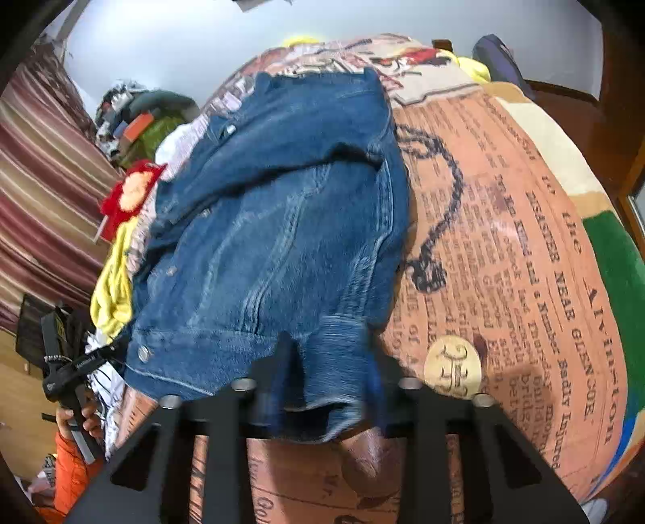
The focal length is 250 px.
In this image, the depth of pixel (332, 195) is roughly two hundred seven millimetres.
The camera depth at pixel (160, 236) is three hundred sixty-nine millimetres.
Subtracting the depth of pixel (501, 324) from that of pixel (139, 162) gives four hundred ninety-five millimetres.
The distance between the lens and pixel (173, 230) is three hundred fifty millimetres.
By my estimate, pixel (486, 199) is one hundred sixty-eight millimetres from the camera.
The actual distance between pixel (486, 199) and pixel (332, 195) is close to one hundred thirty-four millimetres.
The camera depth at pixel (463, 86) is two hundred forty-five millimetres.
The vector from pixel (173, 230) to pixel (160, 236) has a length of forty-eight millimetres.
